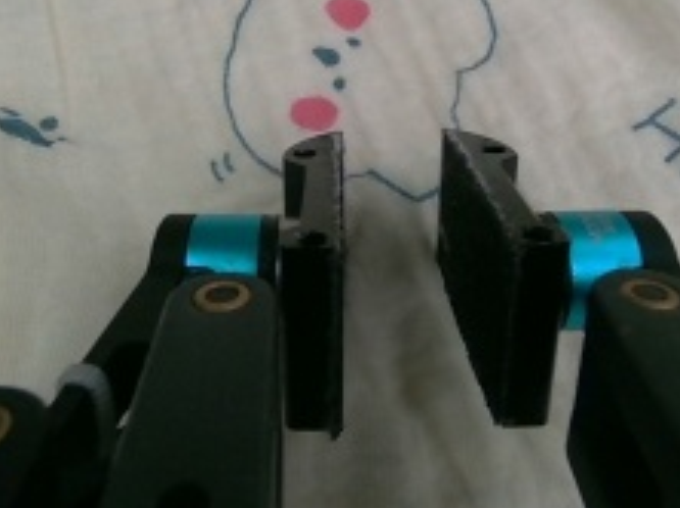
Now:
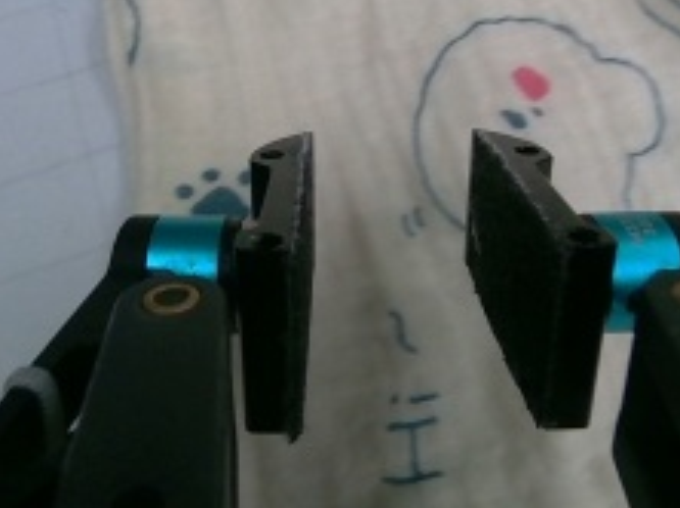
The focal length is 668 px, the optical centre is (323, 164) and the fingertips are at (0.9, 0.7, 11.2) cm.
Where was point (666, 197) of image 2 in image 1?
[499, 111]
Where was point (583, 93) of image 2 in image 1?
[406, 15]
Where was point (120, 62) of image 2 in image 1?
out of view
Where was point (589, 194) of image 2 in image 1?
[413, 118]
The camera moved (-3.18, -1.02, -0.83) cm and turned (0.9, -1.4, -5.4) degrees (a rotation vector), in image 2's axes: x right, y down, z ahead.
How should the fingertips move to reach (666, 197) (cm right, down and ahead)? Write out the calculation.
Same point in image 1: (499, 111)
Lens distortion: small
Without the rotation = (499, 111) rotated by (-0.9, 1.4, 5.4) degrees = (520, 139)
Parallax in x = 520 - 666 = -146 px
Pixels from centre = 520 - 323 = 197 px
Depth = (focal length · move right - pixels from centre · move ahead) / parallax = (668 · (-3.18) - 197 · (-0.83)) / (-146) = (-2124.24 - (-163.51)) / (-146) = -1960.73 / (-146) = 13.4 cm
Right of the camera = (x - centre x) · depth / focal length = (666 - 323) · 13.4 / 668 = 6.9 cm
Down from the camera = (y - centre y) · depth / focal length = (197 - 164) · 13.4 / 668 = 0.7 cm
Offset = (right, down, depth) - fingertips = (6.9, 0.7, 13.4) - (0.9, 0.7, 11.2) = (6.0, 0.0, 2.2) cm
Is that point where the fingertips would close? no
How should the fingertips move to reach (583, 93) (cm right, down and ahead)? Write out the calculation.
Same point in image 1: (406, 15)
Lens distortion: small
Without the rotation = (406, 15) rotated by (-0.9, 1.4, 5.4) degrees = (435, 35)
Parallax in x = 435 - 583 = -148 px
Pixels from centre = 435 - 323 = 112 px
Depth = (focal length · move right - pixels from centre · move ahead) / parallax = (668 · (-3.18) - 112 · (-0.83)) / (-148) = (-2124.24 - (-92.96)) / (-148) = -2031.28 / (-148) = 13.7 cm
Right of the camera = (x - centre x) · depth / focal length = (583 - 323) · 13.7 / 668 = 5.3 cm
Down from the camera = (y - centre y) · depth / focal length = (93 - 164) · 13.7 / 668 = -1.5 cm
Offset = (right, down, depth) - fingertips = (5.3, -1.5, 13.7) - (0.9, 0.7, 11.2) = (4.4, -2.2, 2.5) cm
Is that point where the fingertips would close? no
